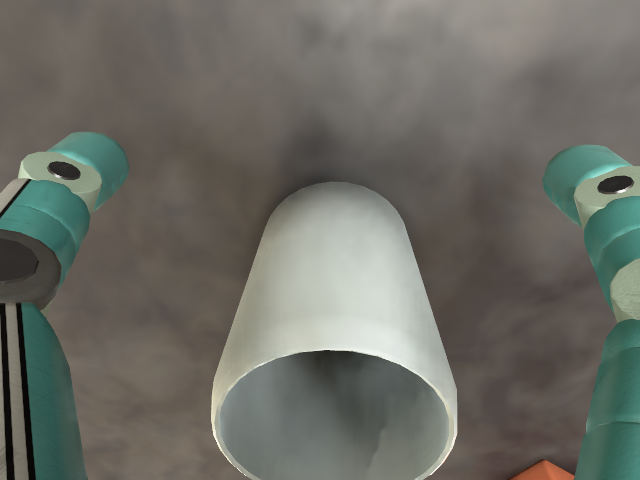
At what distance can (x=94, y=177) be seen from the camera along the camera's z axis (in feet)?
0.319

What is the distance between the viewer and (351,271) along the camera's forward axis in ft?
0.369

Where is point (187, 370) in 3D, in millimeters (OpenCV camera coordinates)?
(-79, 77, 239)

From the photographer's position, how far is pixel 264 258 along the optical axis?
5.41 inches

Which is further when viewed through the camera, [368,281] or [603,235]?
[368,281]

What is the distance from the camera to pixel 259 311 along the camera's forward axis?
107 millimetres

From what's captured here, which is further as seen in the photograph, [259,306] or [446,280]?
[446,280]

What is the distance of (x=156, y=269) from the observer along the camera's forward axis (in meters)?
0.204

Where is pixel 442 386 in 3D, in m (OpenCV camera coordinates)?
(0.029, 0.035, 0.096)

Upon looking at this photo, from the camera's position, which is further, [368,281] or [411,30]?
[411,30]

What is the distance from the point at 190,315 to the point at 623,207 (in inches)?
7.69

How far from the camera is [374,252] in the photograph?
125mm

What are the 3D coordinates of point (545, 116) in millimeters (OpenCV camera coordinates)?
(90, -49, 161)

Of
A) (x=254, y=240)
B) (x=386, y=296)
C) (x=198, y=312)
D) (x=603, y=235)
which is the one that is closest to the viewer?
(x=603, y=235)

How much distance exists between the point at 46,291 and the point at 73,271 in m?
0.162

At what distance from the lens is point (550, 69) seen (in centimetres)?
15.2

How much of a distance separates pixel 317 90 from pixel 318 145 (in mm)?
22

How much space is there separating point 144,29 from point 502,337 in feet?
0.723

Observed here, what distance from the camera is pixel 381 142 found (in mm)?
168

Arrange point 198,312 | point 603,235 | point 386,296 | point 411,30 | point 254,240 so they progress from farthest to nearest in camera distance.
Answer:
point 198,312, point 254,240, point 411,30, point 386,296, point 603,235

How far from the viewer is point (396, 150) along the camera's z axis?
170mm

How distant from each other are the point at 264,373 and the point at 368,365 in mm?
43

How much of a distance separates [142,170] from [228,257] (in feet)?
0.182
